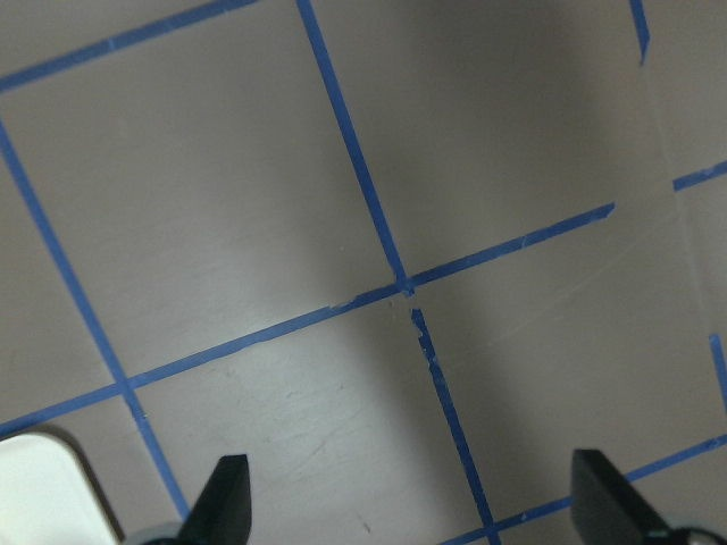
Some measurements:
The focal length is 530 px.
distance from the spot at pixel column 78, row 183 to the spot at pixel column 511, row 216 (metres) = 0.356
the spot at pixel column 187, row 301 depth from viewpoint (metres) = 0.443
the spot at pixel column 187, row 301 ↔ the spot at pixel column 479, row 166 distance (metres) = 0.269
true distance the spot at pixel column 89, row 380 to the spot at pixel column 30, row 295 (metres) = 0.086
